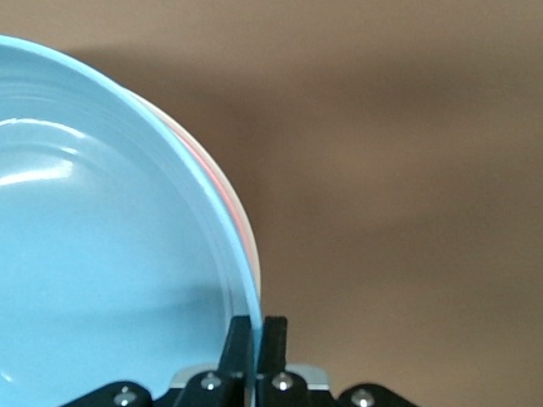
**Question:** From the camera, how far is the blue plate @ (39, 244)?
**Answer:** Looks like 187 mm.

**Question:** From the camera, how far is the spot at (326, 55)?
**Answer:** Looks like 206 mm.

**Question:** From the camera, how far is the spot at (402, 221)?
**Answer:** Looks like 235 mm.

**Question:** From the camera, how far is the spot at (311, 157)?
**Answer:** Looks like 224 mm.

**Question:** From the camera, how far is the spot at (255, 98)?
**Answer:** Looks like 214 mm.

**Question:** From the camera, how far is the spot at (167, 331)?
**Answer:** Looks like 194 mm.

